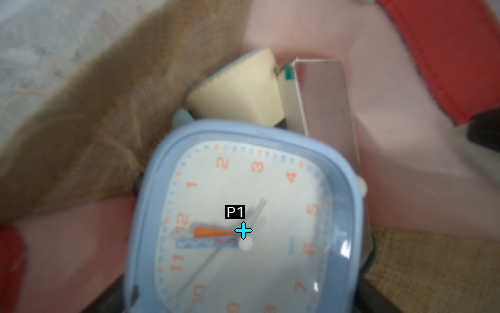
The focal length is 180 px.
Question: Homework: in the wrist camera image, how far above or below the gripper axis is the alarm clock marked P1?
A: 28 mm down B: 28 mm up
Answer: B

